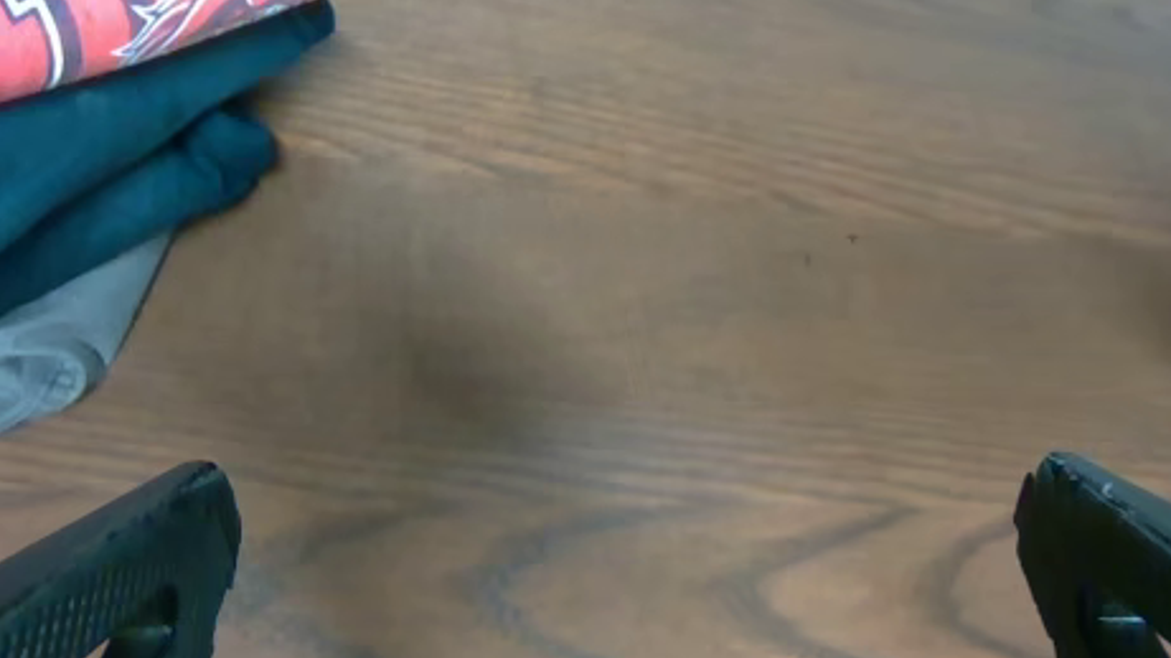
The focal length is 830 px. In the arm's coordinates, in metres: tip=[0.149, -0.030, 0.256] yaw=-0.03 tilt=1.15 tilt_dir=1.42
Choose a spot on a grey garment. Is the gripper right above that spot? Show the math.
Grey garment: pixel (19, 362)
Where the gripper would land: below the image
Offset right in the image ≈ -0.184 m
Offset up in the image ≈ 0.121 m
Image right, in the arm's axes = (cos(yaw), sin(yaw)) = (cos(-0.03), sin(-0.03)) = (1.000, -0.030)
Image up, in the arm's axes = (-sin(yaw), cos(yaw)) = (0.030, 1.000)
Move = offset right × image right + offset up × image up = -0.184 × (1.000, -0.030) + 0.121 × (0.030, 1.000) = (-0.180, 0.127) m
Target = tip + move = (0.149, -0.030) + (-0.180, 0.127) = (-0.031, 0.097) m
Distance to move = √((-0.180)² + 0.127²) = 0.220 m
Lined up (within 0.02 m)? 0.220 ≥ 0.02, so no
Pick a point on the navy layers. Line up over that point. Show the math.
Navy layers: pixel (19, 171)
Where the gripper would land: below the image
Offset right in the image ≈ -0.176 m
Offset up in the image ≈ 0.155 m
Image right, in the arm's axes = (cos(yaw), sin(yaw)) = (cos(-0.03), sin(-0.03)) = (1.000, -0.030)
Image up, in the arm's axes = (-sin(yaw), cos(yaw)) = (0.030, 1.000)
Move = offset right × image right + offset up × image up = -0.176 × (1.000, -0.030) + 0.155 × (0.030, 1.000) = (-0.171, 0.160) m
Target = tip + move = (0.149, -0.030) + (-0.171, 0.160) = (-0.022, 0.130) m
Distance to move = √((-0.171)² + 0.160²) = 0.234 m
Lined up to begin with (within 0.02 m)? 0.234 ≥ 0.02, so no
